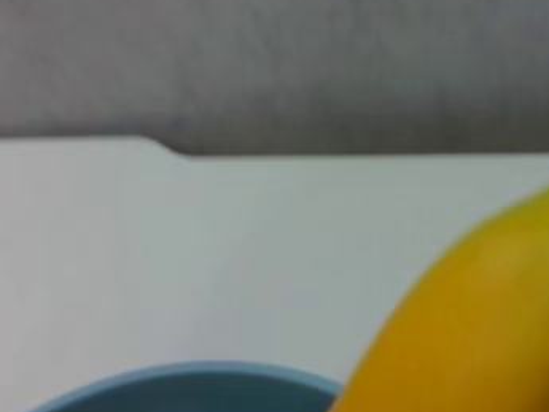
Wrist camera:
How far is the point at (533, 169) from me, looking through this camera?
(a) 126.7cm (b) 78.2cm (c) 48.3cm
c

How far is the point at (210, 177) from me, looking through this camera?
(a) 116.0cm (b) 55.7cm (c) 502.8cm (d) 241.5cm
b

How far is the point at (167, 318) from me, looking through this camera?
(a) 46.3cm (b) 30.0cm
a

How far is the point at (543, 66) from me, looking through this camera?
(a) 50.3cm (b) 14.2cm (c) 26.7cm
a

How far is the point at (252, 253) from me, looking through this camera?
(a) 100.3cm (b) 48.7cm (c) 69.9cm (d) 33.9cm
b

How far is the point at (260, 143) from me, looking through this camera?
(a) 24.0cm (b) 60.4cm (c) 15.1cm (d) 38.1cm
b

